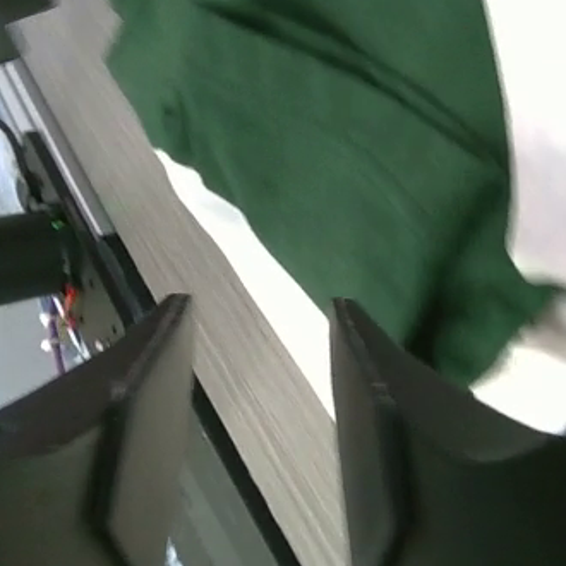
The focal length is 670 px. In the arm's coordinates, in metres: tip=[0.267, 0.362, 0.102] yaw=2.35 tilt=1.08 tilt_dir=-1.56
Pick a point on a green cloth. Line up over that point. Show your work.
Green cloth: pixel (304, 55)
Spot straight below the gripper: (431, 267)
Error right in the image ≈ -0.068 m
Error up in the image ≈ 0.058 m
Image right, in the arm's axes = (cos(yaw), sin(yaw)) = (cos(2.35), sin(2.35)) = (-0.703, 0.711)
Image up, in the arm's axes = (-sin(yaw), cos(yaw)) = (-0.711, -0.703)
Move = error right × image right + error up × image up = -0.068 × (-0.703, 0.711) + 0.058 × (-0.711, -0.703) = (0.007, -0.089) m
New position = tip + move = (0.267, 0.362) + (0.007, -0.089) = (0.274, 0.273) m
Distance to move = √(0.007² + (-0.089)²) = 0.089 m
Lined up before the move (within 0.02 m)? 0.089 ≥ 0.02, so no
